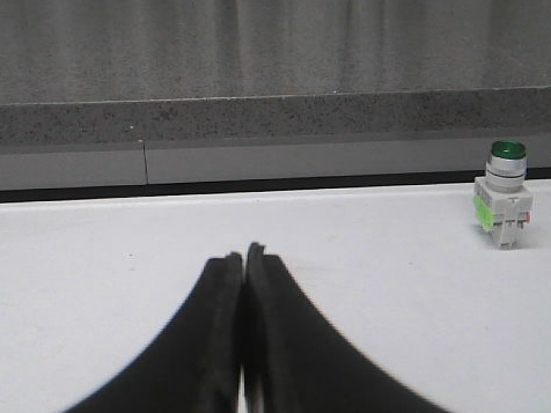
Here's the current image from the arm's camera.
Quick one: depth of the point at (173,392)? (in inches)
The estimated depth of the point at (173,392) from the camera is 2.8 inches.
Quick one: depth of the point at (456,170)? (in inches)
The estimated depth of the point at (456,170) from the camera is 21.9 inches.
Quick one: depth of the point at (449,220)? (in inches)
The estimated depth of the point at (449,220) from the camera is 19.6 inches.
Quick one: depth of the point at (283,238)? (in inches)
The estimated depth of the point at (283,238) from the camera is 18.5 inches.
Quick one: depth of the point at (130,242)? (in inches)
The estimated depth of the point at (130,242) from the camera is 18.2 inches.
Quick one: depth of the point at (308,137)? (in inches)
The estimated depth of the point at (308,137) from the camera is 20.2 inches.
